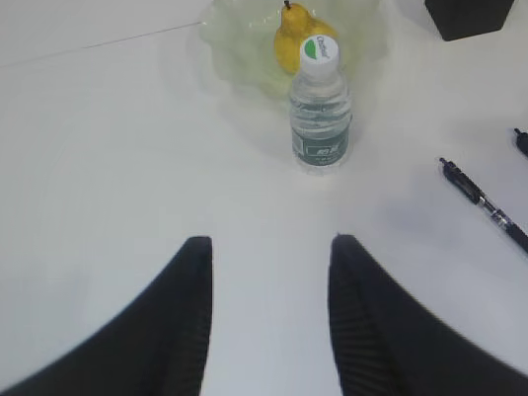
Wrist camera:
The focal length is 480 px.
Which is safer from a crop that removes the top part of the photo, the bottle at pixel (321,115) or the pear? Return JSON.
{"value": "the bottle"}
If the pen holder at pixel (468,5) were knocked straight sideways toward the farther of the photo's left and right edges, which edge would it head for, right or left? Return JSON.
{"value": "left"}
